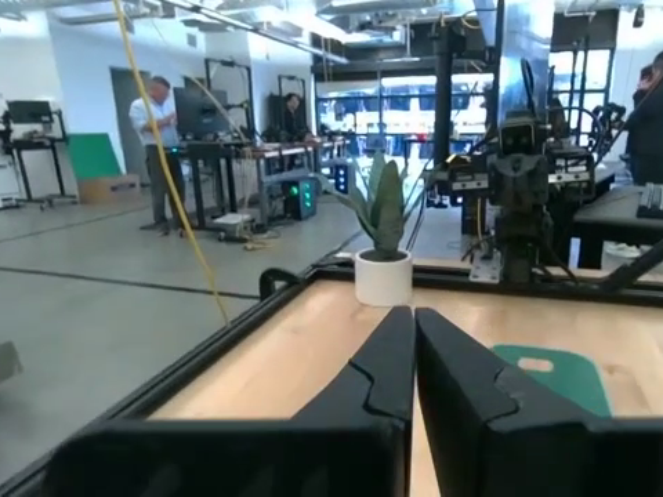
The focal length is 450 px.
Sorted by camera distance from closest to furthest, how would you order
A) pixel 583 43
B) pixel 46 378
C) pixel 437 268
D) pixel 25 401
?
pixel 437 268 < pixel 25 401 < pixel 46 378 < pixel 583 43

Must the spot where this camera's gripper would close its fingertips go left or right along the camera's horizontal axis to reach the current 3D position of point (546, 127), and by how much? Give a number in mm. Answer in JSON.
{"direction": "right", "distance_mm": 259}

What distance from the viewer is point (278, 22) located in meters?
5.210

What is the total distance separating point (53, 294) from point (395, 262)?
11.191 ft

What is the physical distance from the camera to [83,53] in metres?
5.743

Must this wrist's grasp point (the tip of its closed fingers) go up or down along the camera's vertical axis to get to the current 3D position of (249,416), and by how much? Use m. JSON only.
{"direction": "down", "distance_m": 0.149}

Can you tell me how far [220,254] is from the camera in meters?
4.158

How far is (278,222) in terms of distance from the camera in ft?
16.980

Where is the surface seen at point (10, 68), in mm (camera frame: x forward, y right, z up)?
(5704, -3802, 2147)

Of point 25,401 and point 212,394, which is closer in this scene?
point 212,394

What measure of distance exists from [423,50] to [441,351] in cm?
544.7

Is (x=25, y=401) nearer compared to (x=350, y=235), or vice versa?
(x=25, y=401)

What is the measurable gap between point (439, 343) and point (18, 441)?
7.452 ft

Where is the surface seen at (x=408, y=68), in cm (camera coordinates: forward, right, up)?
(485.9, 85.0, 197.9)

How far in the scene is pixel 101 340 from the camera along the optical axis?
2.662 m

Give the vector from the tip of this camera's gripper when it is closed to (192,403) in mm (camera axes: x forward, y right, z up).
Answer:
(378, -166, -144)

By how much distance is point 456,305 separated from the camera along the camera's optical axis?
702 millimetres

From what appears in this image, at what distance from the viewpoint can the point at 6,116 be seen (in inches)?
225.01

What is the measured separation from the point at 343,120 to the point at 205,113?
1.559 metres

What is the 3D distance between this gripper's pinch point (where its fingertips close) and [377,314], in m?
0.588

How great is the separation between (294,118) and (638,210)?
14.635 feet

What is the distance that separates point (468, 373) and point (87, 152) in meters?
6.621

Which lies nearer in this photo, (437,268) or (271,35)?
(437,268)

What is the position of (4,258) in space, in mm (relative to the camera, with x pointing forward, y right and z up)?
(4334, -2949, -96)

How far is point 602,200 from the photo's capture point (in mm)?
1150

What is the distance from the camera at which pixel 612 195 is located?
122.6 centimetres

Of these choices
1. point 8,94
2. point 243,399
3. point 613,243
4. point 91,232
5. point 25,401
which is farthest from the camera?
point 8,94
